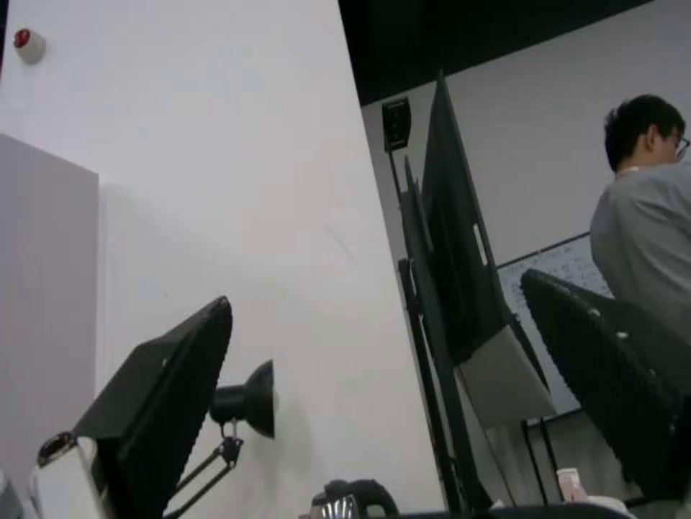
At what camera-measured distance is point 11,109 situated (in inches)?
47.82

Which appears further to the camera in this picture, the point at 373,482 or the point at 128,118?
the point at 128,118

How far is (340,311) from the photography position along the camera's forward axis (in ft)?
2.993

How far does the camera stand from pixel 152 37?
121.4 cm

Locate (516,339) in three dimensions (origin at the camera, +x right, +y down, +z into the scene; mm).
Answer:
(809, 268, 1661)

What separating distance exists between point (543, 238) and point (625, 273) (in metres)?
1.988

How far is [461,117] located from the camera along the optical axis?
3.328 meters

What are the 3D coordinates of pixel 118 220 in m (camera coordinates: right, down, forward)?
(-0.695, -0.098, 1.059)

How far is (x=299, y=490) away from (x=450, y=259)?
0.611 meters

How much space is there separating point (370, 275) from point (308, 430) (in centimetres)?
32.9

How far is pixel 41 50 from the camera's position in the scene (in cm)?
124.5

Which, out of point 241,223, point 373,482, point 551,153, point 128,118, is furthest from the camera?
point 551,153

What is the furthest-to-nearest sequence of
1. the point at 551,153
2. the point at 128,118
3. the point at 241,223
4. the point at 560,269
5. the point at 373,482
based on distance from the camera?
the point at 551,153 → the point at 560,269 → the point at 128,118 → the point at 241,223 → the point at 373,482

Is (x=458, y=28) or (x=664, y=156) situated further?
(x=458, y=28)

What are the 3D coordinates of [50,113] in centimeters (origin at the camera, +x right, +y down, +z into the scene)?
(-101.6, -38.8, 118.8)

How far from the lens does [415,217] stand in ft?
3.533

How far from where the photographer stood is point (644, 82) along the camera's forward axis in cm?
317.9

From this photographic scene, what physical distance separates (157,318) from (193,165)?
360 millimetres

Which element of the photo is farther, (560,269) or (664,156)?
(560,269)

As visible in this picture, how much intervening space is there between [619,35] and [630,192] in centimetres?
313.7

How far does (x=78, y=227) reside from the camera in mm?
980

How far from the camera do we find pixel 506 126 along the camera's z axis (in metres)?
3.265

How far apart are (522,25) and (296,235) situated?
3566 mm
